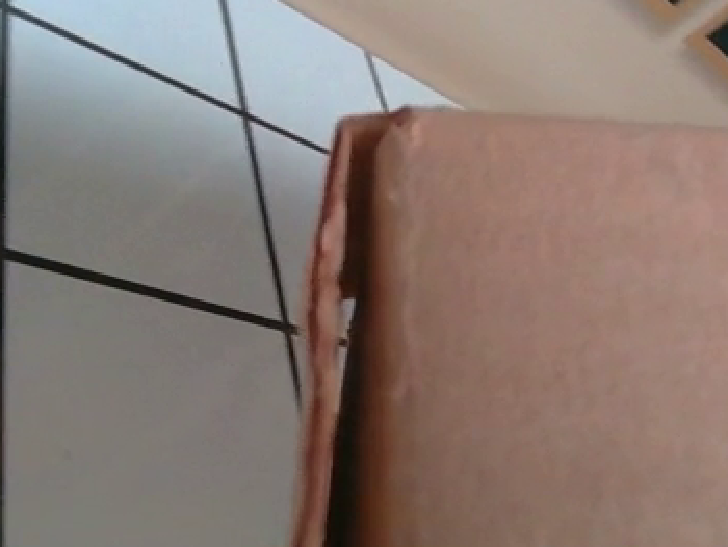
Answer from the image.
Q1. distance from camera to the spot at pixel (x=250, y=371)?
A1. 25.4 centimetres

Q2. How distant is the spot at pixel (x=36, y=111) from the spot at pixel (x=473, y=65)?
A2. 32.4 centimetres

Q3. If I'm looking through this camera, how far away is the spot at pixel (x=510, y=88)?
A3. 54.2 centimetres

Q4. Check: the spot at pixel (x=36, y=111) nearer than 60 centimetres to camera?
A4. yes

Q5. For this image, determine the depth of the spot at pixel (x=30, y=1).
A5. 27.5 centimetres

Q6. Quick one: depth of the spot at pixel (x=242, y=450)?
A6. 23.4 centimetres

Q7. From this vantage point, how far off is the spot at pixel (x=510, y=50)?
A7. 51.8 centimetres

